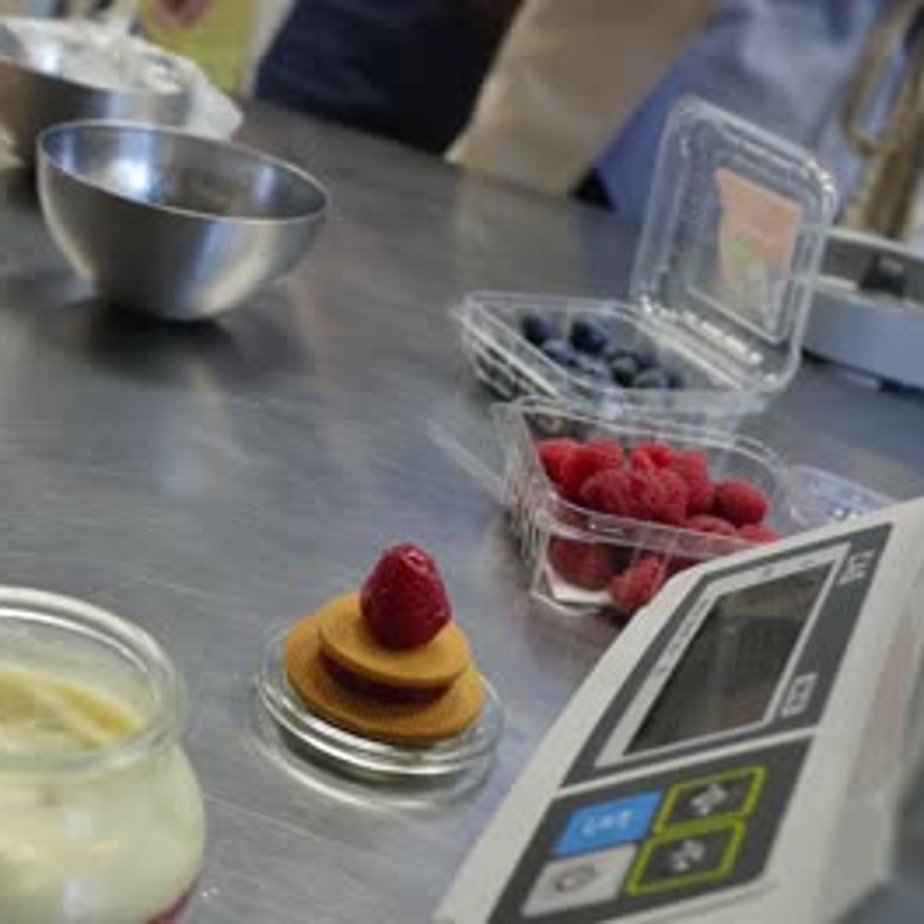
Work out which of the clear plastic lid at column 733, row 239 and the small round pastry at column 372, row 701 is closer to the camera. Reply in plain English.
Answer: In this photo, of the clear plastic lid at column 733, row 239 and the small round pastry at column 372, row 701, the one closer to the camera is the small round pastry.
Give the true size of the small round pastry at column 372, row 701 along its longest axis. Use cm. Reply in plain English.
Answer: The real-world length of the small round pastry at column 372, row 701 comes to approximately 4.7 cm.
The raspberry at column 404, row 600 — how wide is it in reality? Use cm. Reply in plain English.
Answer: The raspberry at column 404, row 600 is approximately 2.0 cm in width.
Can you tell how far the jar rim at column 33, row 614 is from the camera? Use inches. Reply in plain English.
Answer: Along the camera's viewing axis, the jar rim at column 33, row 614 is 20.8 in out.
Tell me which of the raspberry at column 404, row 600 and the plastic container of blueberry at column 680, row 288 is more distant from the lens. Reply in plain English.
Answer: Of the raspberry at column 404, row 600 and the plastic container of blueberry at column 680, row 288, the camera is farther from the plastic container of blueberry.
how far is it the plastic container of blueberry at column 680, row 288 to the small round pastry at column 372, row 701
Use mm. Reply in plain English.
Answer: In the real scene, the plastic container of blueberry at column 680, row 288 and the small round pastry at column 372, row 701 are separated by 396 mm, point to point.
